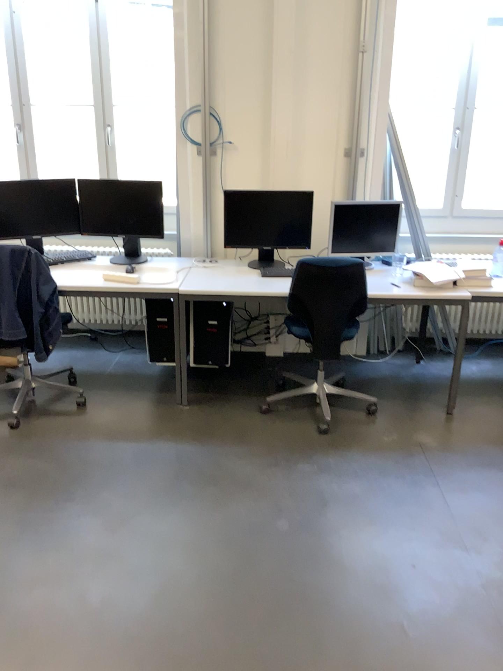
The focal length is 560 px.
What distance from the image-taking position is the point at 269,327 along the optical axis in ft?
13.3

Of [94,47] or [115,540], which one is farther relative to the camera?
[94,47]

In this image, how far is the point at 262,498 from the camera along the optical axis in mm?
2492

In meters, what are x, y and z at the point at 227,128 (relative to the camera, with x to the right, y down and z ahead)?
(-0.15, -1.31, 3.67)

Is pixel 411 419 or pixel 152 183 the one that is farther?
pixel 152 183

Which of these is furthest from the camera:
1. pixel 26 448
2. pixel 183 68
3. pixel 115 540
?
pixel 183 68

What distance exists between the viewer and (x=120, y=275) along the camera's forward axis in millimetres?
3340

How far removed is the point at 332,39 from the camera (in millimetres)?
3445

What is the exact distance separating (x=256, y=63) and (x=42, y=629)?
10.6 ft

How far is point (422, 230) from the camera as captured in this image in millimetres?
4043

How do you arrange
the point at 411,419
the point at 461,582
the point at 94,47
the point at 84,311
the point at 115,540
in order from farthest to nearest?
the point at 84,311 > the point at 94,47 > the point at 411,419 > the point at 115,540 > the point at 461,582

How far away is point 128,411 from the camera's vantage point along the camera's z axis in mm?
3260

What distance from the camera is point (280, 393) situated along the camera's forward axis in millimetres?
3385

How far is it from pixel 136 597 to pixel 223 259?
7.69 feet

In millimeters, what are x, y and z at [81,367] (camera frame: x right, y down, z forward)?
(-1161, 266, 3828)

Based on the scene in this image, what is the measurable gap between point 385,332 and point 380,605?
2463mm

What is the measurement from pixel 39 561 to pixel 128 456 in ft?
2.47

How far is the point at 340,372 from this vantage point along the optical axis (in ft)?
12.3

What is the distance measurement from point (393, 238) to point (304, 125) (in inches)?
36.7

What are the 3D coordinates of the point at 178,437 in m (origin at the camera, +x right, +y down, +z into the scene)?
(-0.39, 0.59, 2.98)

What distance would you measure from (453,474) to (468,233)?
7.38ft

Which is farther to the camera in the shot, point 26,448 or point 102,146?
point 102,146

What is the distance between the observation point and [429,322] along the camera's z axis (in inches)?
155
